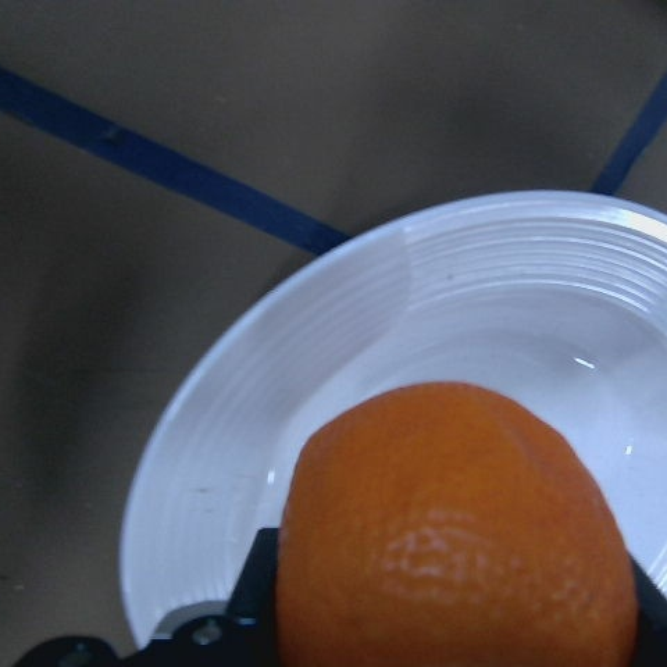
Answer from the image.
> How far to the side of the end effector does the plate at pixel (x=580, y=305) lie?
4.9cm right or so.
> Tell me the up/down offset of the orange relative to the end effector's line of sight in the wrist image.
Offset is 3.0cm up.
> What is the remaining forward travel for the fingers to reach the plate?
Looks like 4.4cm.
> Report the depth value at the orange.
Its depth is about 10.6cm.
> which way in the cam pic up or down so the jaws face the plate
Head up to aim at the plate.
